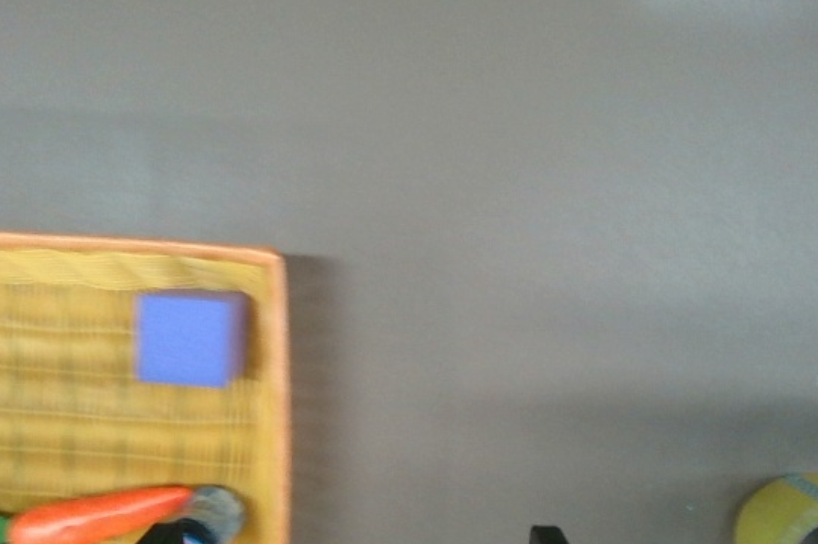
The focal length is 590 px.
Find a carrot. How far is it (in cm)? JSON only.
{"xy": [61, 528], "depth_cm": 44.9}
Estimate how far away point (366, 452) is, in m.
0.475
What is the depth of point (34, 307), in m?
0.458
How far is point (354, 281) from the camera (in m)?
0.457
